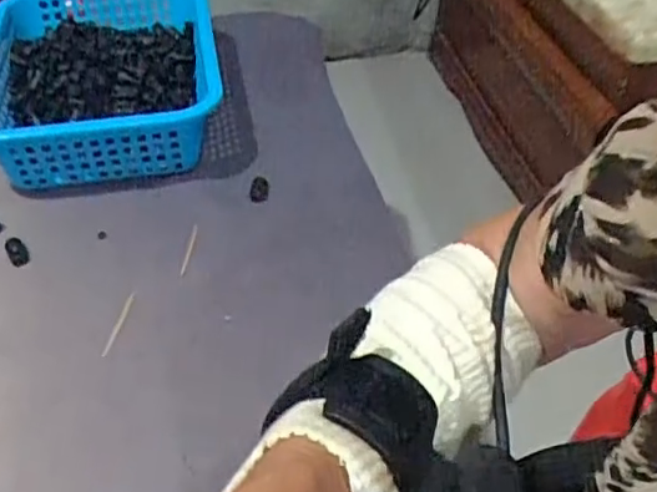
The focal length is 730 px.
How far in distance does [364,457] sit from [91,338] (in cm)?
34.8

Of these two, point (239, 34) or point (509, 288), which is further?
point (239, 34)

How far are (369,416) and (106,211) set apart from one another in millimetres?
425

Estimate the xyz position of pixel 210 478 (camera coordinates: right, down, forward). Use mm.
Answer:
(-72, 141, 442)

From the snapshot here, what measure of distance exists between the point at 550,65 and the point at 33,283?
3.188 feet

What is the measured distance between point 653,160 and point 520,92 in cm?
106.0

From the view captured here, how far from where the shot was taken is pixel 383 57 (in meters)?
2.081

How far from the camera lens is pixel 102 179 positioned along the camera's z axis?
2.101 ft

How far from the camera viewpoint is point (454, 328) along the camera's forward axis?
0.293 m

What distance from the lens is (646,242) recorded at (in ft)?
0.824

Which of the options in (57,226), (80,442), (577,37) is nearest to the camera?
(80,442)

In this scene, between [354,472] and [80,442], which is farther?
[80,442]

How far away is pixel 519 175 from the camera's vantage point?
1.475m

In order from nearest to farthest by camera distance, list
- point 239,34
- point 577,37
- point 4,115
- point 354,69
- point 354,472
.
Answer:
point 354,472
point 4,115
point 239,34
point 577,37
point 354,69

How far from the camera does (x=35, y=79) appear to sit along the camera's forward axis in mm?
686

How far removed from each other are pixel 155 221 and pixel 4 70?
22.8 centimetres

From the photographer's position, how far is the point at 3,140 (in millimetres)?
582

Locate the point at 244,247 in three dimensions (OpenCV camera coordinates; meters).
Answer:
(-0.071, 0.001, 0.618)

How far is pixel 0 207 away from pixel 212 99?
0.208 metres

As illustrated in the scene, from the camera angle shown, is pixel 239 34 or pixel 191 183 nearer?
pixel 191 183

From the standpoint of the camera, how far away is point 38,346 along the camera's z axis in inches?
20.13

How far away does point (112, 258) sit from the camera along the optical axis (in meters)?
0.579

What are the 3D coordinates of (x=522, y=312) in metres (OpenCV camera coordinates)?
(0.079, 0.027, 0.305)
